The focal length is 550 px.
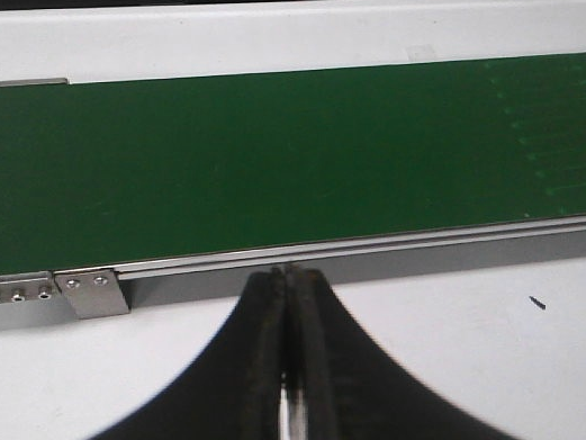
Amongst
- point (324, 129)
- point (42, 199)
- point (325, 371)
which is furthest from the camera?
point (324, 129)

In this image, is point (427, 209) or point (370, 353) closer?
point (370, 353)

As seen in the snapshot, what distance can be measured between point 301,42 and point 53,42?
9.20 inches

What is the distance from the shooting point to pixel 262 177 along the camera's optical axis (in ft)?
1.20

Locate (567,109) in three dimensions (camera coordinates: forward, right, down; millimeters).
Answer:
(416, 206, -83)

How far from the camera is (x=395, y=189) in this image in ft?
1.21

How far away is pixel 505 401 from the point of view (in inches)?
14.85

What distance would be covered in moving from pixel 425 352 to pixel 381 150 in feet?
0.47

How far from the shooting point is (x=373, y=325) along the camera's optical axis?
0.40m

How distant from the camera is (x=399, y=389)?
0.07 m

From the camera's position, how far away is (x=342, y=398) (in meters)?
0.07

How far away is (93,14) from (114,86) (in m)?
0.18

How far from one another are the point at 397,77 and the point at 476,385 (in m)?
0.23

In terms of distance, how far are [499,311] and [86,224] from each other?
29.2cm

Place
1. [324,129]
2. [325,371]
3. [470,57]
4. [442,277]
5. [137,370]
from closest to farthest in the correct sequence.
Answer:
[325,371], [137,370], [324,129], [442,277], [470,57]

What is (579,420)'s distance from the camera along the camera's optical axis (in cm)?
37.4

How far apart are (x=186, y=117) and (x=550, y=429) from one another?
0.32 meters

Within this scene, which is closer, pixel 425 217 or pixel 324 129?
pixel 425 217

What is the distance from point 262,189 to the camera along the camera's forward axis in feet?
1.18

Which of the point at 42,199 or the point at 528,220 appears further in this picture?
the point at 528,220

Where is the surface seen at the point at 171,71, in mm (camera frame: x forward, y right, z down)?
(496, -111, -136)

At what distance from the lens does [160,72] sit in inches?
19.48

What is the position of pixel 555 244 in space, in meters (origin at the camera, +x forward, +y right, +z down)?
(0.441, 0.205, 0.019)
